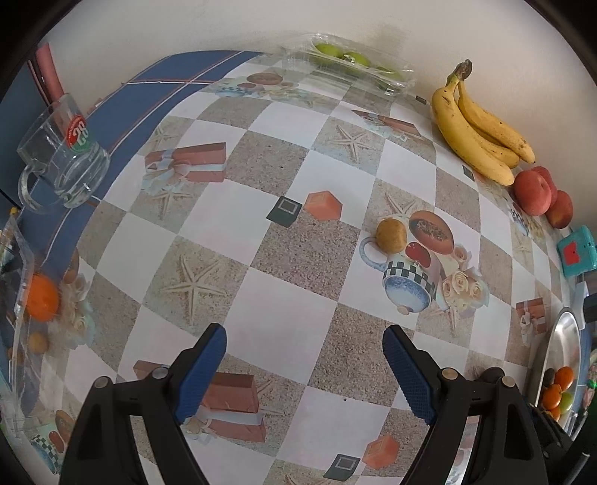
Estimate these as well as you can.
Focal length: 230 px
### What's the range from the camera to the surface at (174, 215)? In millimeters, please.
Depth: 167 mm.

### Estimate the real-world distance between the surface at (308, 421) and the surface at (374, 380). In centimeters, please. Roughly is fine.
The distance is about 5 cm.

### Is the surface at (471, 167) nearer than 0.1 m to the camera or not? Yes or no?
No

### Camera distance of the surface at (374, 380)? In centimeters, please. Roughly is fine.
It's about 14 cm away.

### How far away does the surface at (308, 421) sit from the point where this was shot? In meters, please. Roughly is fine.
It's roughly 0.13 m from the lens.

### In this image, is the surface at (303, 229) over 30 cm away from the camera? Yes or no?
No

